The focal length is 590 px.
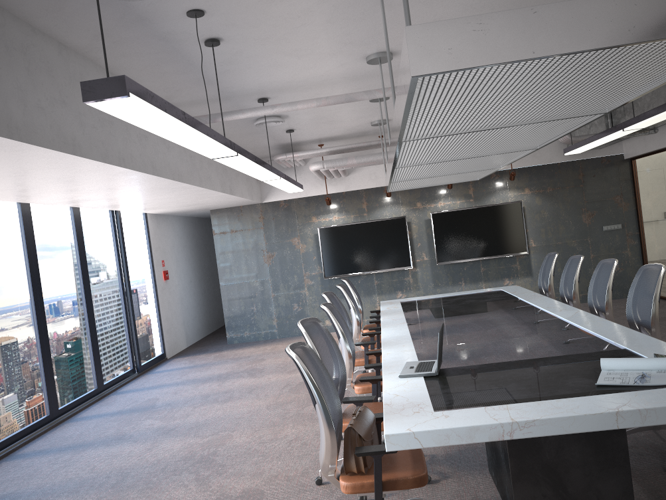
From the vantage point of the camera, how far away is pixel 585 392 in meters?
3.11

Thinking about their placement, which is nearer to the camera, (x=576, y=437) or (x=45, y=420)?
(x=576, y=437)

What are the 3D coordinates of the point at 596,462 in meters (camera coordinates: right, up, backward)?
(1.40, -1.13, -3.14)

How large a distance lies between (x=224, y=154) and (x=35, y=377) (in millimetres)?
3978

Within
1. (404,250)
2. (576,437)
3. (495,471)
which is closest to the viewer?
(576,437)

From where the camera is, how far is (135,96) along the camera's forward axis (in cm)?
264

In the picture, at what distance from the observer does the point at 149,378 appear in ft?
28.7

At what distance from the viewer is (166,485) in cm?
454

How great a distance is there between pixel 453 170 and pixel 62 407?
5407mm

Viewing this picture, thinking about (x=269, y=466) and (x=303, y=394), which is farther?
(x=303, y=394)

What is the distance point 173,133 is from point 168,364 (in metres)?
7.00

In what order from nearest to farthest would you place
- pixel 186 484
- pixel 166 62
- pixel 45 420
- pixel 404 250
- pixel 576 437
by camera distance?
pixel 576 437
pixel 186 484
pixel 166 62
pixel 45 420
pixel 404 250

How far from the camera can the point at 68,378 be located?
23.8ft

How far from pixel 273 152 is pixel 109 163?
576cm

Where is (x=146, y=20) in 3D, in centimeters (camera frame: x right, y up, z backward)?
(-127, 156, -400)

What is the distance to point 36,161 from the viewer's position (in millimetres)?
4211

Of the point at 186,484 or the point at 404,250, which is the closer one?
the point at 186,484

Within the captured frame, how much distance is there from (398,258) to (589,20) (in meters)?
8.49

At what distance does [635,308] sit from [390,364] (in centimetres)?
226

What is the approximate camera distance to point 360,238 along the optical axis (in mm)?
10658

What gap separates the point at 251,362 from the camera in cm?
896

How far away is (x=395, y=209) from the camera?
10720mm

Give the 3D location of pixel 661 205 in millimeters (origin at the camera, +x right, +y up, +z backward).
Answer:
(5294, 717, -9508)
